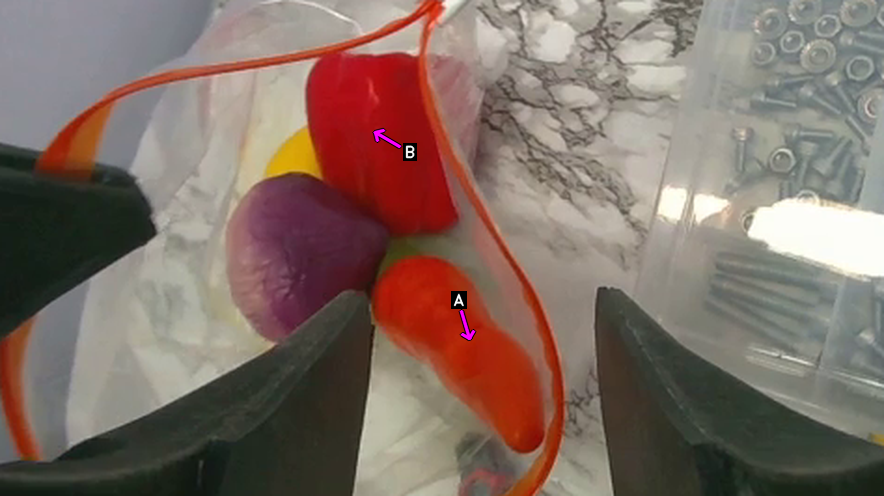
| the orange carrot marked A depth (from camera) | 23 cm |
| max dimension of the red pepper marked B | 8 cm |
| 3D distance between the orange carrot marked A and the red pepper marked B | 12 cm |
